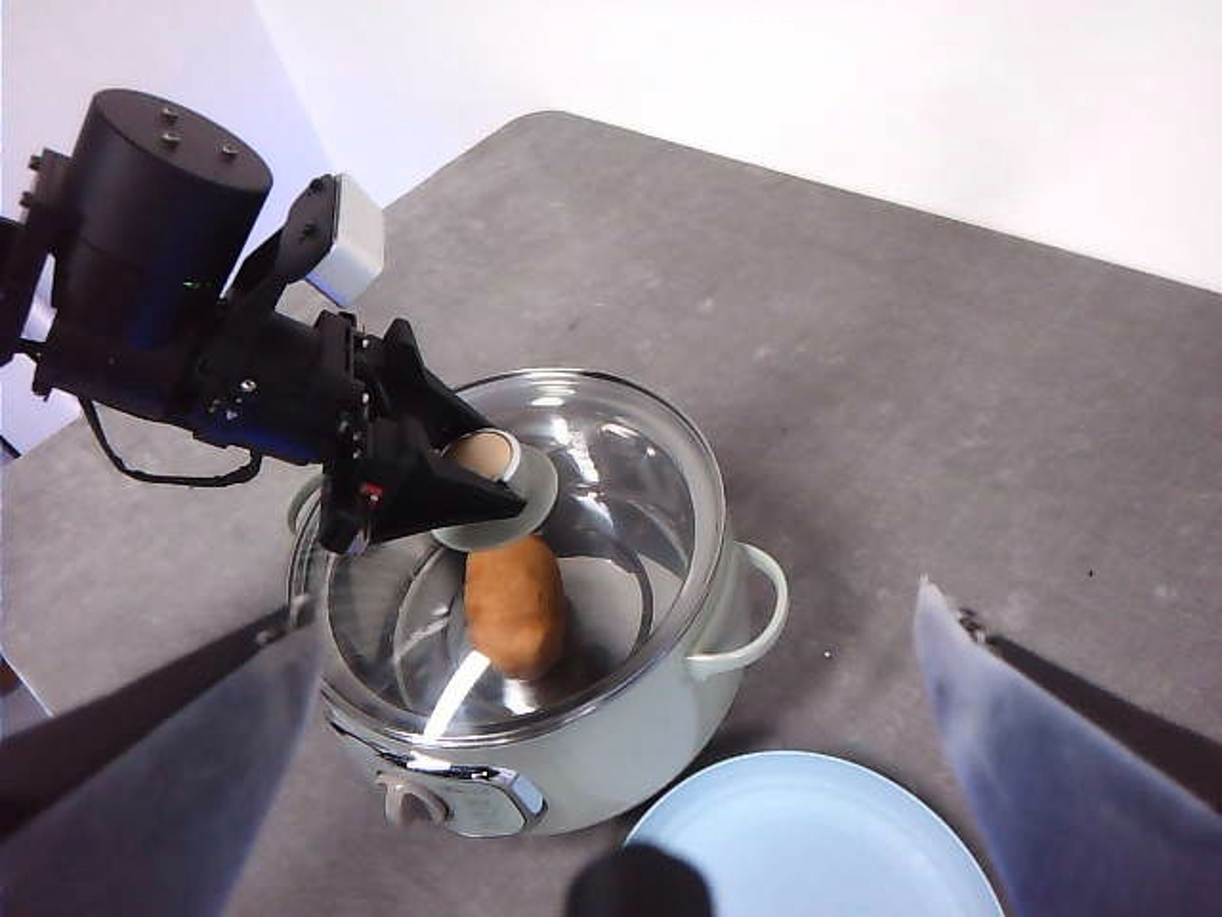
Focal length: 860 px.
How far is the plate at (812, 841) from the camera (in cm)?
43.3
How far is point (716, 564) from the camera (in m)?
0.421
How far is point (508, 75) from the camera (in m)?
1.064
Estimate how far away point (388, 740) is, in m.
0.413
